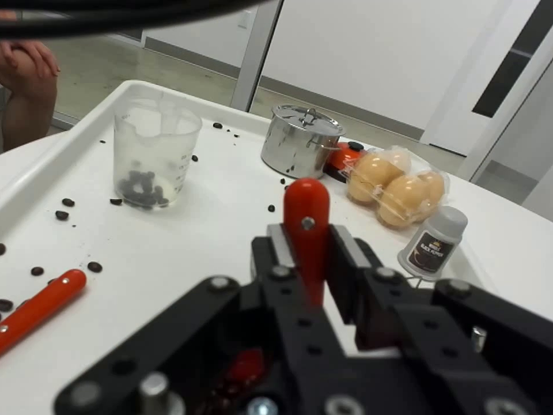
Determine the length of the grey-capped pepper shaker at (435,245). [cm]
7.7
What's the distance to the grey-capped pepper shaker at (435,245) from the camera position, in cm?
40.9
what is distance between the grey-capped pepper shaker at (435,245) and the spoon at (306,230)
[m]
0.302
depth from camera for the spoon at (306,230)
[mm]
162
